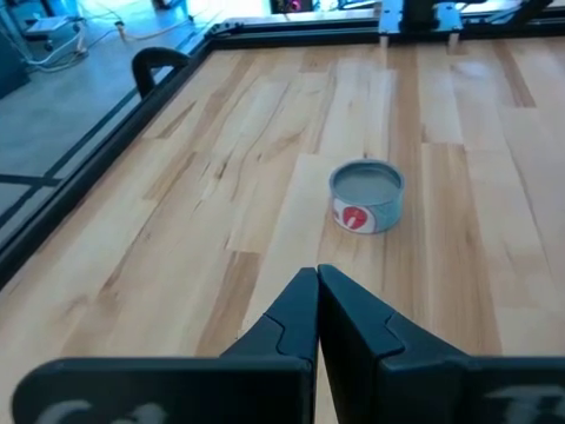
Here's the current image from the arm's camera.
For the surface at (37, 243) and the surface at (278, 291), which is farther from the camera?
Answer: The surface at (37, 243).
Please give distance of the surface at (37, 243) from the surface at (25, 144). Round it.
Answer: About 236 cm.
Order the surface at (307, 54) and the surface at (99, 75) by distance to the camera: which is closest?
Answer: The surface at (307, 54).
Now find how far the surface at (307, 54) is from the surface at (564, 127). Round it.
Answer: About 39 cm.
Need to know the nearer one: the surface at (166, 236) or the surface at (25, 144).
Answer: The surface at (166, 236).
